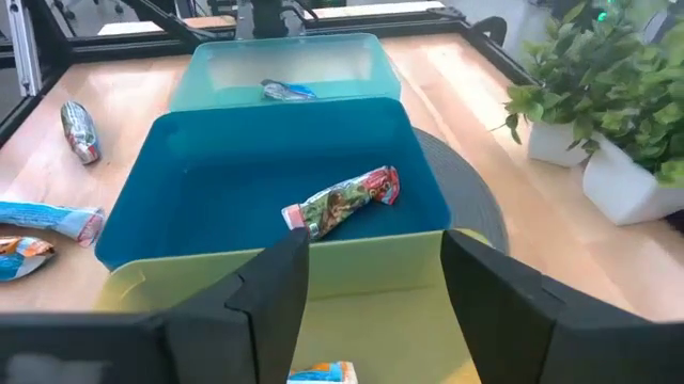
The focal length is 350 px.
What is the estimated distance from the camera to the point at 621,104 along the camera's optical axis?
0.297 m

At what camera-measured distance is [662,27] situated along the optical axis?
0.289 metres

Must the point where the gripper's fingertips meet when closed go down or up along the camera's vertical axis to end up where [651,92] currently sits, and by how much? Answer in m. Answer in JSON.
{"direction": "up", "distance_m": 0.097}

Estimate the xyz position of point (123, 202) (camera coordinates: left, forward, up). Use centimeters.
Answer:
(17.3, 27.1, -1.0)

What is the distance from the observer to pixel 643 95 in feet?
0.922

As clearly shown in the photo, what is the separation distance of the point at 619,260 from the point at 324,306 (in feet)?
0.869

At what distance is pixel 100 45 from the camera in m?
0.602

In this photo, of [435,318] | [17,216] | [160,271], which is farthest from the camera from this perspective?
[17,216]

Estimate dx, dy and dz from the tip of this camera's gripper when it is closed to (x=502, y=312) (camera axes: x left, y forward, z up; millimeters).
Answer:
(-23, -39, -7)

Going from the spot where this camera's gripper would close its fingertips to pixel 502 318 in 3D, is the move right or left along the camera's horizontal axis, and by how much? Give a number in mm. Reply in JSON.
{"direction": "right", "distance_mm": 23}

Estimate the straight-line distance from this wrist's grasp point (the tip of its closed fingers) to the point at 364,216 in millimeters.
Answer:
233

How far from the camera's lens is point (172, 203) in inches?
13.78

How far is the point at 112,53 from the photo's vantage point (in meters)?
0.600

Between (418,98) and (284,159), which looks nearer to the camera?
(284,159)

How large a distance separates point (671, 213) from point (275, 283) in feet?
1.382

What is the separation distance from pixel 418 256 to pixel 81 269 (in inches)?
11.46

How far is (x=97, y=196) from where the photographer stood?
36.5 cm

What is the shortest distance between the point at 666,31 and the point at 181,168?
47.2 centimetres

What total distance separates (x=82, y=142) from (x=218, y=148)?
0.158 metres

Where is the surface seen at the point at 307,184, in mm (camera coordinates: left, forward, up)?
(38, 377, 6)

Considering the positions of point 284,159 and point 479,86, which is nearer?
point 284,159

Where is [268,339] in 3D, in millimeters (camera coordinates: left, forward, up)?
(15, 68, -30)

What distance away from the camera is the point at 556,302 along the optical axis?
0.061 m

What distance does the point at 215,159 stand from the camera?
15.55 inches

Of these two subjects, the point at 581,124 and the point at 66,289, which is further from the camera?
the point at 581,124

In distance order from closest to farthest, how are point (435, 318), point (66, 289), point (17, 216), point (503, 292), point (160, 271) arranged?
1. point (503, 292)
2. point (160, 271)
3. point (435, 318)
4. point (66, 289)
5. point (17, 216)

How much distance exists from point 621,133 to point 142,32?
75.3cm
